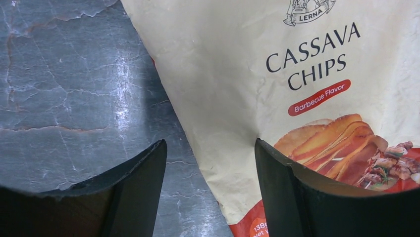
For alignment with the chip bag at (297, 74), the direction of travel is right.
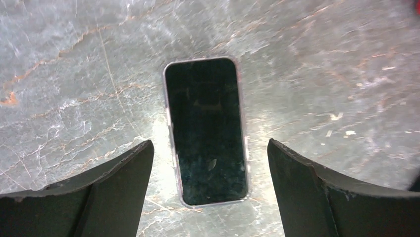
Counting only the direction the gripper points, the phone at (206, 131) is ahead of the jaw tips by 47 millimeters.
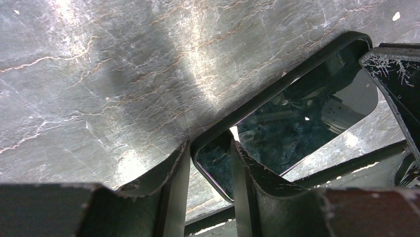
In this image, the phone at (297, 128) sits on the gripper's right.
